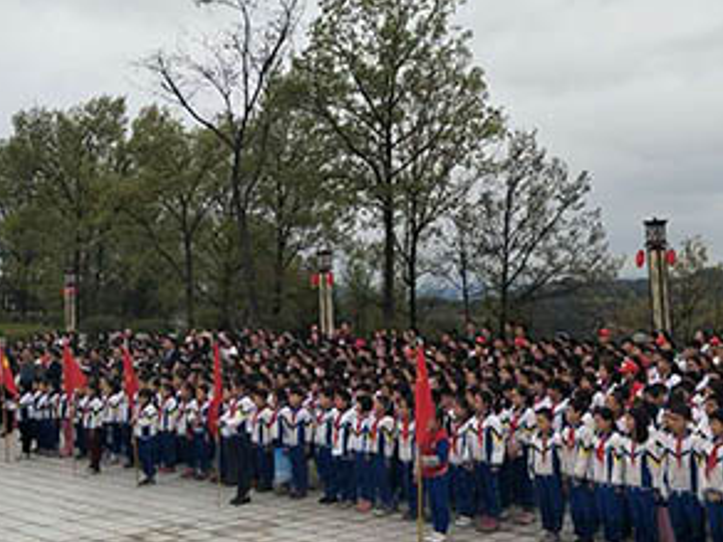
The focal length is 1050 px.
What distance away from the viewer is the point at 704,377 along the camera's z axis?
511 inches

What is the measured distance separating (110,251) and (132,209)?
982cm

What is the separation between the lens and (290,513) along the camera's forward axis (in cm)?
1389

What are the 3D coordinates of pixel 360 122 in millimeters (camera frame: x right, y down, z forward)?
(-32, -4082, 28662)

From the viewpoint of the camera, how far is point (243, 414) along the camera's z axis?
1498cm

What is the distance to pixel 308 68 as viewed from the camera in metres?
29.0

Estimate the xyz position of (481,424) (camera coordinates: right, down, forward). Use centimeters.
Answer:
(139, 175, 1220)

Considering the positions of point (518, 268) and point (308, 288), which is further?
point (308, 288)

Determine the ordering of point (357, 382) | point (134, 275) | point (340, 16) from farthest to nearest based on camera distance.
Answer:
point (134, 275) → point (340, 16) → point (357, 382)

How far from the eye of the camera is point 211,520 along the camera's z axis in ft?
44.7

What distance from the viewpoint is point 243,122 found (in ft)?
102

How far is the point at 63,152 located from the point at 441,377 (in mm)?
37387

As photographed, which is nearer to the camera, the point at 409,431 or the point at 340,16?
the point at 409,431

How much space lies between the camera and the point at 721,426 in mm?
9611

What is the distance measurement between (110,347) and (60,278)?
917 inches

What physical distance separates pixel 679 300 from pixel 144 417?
62.8 feet

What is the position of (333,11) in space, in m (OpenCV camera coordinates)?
(-0.78, -7.14, 28.48)

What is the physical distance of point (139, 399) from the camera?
16635 mm

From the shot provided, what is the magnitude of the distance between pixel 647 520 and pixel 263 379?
7167mm

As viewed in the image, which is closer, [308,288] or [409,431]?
[409,431]

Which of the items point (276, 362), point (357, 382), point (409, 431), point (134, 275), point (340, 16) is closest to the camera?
point (409, 431)

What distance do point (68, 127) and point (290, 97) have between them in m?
21.9

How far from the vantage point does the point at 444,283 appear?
3094 centimetres
